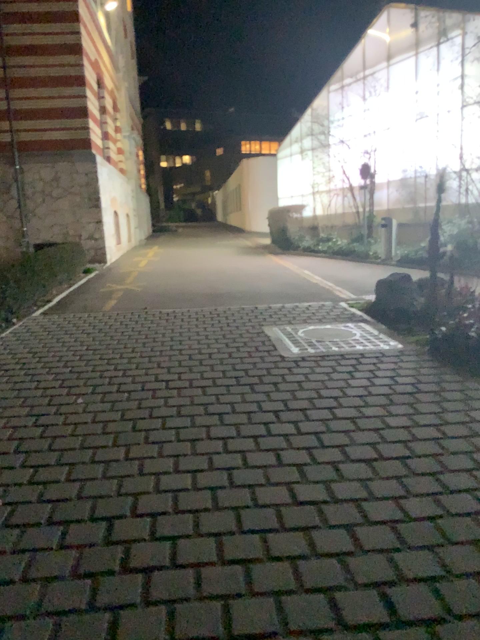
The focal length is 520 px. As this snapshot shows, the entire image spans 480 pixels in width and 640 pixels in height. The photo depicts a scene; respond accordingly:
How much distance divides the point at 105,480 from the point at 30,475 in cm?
45

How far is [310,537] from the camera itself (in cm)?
232

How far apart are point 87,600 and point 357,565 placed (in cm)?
107

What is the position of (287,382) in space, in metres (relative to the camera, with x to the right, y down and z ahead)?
(0.40, 0.58, 4.35)

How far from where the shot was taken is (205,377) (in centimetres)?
452

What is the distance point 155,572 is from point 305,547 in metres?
0.64

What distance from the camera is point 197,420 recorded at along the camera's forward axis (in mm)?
3633

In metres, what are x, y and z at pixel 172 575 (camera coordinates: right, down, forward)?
(-0.26, 1.04, 2.09)

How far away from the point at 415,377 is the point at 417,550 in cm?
235

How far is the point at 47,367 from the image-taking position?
490 centimetres

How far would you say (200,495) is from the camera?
2.68 m

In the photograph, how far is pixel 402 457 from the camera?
3021 mm

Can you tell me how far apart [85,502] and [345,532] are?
4.20ft

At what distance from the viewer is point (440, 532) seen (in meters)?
2.34

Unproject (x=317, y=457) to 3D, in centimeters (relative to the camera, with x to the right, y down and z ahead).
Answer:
(46, 84, 306)

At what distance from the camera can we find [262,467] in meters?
2.96

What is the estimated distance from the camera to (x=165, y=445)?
3.25m
